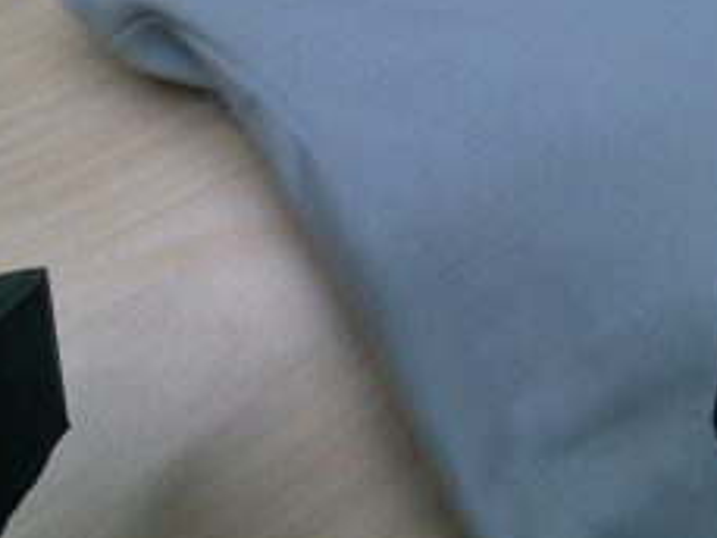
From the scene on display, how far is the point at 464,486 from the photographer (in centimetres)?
9.4

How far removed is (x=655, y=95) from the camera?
0.463ft

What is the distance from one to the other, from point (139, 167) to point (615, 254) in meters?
0.093

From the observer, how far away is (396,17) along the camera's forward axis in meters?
0.148

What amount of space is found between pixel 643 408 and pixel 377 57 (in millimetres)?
85

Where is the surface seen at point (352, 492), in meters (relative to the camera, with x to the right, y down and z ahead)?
(-0.001, 0.036, 0.110)

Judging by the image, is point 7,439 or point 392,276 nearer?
point 7,439

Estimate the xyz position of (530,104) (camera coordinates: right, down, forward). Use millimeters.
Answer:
(34, -33, 137)

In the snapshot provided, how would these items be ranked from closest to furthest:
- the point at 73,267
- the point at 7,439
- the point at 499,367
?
the point at 7,439 < the point at 499,367 < the point at 73,267

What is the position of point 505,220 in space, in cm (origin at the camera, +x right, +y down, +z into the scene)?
(2.4, -0.8, 11.5)

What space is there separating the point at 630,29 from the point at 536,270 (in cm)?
7.7

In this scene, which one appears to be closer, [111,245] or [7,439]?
[7,439]

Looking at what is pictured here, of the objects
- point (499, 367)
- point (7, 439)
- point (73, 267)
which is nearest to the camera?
point (7, 439)

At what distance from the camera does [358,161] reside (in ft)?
0.386

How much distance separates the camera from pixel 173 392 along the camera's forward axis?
118mm

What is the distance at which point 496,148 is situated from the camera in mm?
130

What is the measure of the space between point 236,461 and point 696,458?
0.225 feet

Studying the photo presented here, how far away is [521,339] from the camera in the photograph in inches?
3.95

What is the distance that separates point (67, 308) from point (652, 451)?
10.1 cm

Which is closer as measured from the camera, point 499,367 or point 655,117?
point 499,367

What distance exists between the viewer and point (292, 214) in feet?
0.436

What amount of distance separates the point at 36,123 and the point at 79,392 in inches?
2.51

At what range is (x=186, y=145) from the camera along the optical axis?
14.1 centimetres
